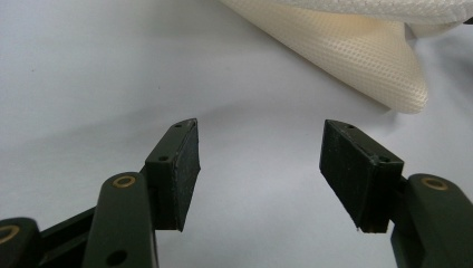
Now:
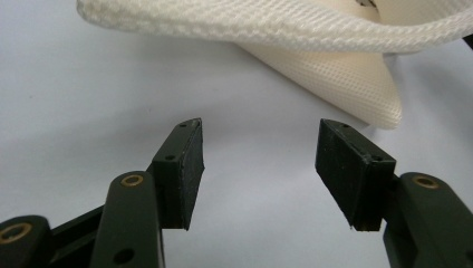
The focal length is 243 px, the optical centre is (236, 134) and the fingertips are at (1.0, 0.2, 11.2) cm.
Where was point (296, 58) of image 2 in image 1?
[313, 35]
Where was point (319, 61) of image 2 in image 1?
[338, 39]
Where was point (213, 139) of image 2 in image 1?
[219, 125]
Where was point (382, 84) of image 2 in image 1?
[406, 64]
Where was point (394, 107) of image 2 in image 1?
[419, 89]
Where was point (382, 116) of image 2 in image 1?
[405, 99]
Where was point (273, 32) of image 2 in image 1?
out of view
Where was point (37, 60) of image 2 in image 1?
[39, 33]
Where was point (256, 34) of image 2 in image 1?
out of view
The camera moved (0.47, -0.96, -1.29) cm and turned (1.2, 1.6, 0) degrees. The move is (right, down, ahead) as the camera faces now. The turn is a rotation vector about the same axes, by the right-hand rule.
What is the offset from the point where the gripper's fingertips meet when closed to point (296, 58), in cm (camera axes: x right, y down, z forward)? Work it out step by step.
Match in image 1: (313, 35)
Lens distortion: small, but the shift is too small to rely on once the turn is undone
Depth ≈ 21.4 cm
Right of the camera = (x - centre x) × depth / focal length = (296 - 236) × 21.4 / 243 = 5.3 cm
Down from the camera = (y - centre y) × depth / focal length = (58 - 134) × 21.4 / 243 = -6.7 cm
From the fingertips = (right, down, depth) - fingertips = (5.3, -6.7, 21.4) - (1.0, 0.2, 11.2) = (4.3, -6.9, 10.2) cm
If I closed now, would that point be between the fingertips? no
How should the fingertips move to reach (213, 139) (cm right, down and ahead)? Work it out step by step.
Match in image 1: (219, 125)
Lens distortion: small
With the camera's turn undone = (219, 125) rotated by (-1.2, -1.6, 0) degrees = (212, 130)
Parallax in y = 130 - 139 = -9 px, too small to triangulate
Depth ≈ 18.8 cm
Right of the camera = (x - centre x) × depth / focal length = (213 - 236) × 18.8 / 243 = -1.8 cm
Down from the camera = (y - centre y) × depth / focal length = (139 - 134) × 18.8 / 243 = 0.4 cm
From the fingertips = (right, down, depth) - fingertips = (-1.8, 0.4, 18.8) - (1.0, 0.2, 11.2) = (-2.8, 0.2, 7.6) cm
If I closed now, would that point be between the fingertips? no
